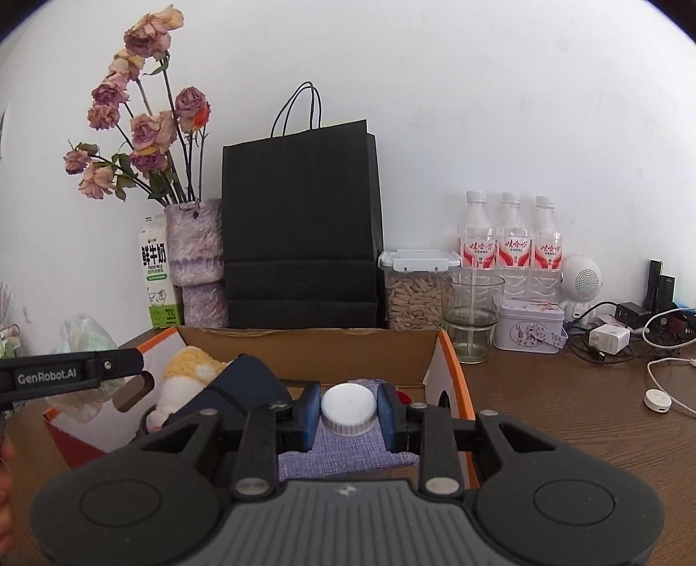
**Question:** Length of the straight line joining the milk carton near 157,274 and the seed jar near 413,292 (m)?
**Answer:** Around 0.491 meters.

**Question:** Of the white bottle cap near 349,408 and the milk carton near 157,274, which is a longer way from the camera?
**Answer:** The milk carton.

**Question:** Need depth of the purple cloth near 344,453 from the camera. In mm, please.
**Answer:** Around 190 millimeters.

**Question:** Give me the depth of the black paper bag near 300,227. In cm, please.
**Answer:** Around 46.4 centimeters.

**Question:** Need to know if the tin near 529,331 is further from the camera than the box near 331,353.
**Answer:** Yep.

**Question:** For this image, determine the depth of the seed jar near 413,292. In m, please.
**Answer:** Around 0.458 meters.

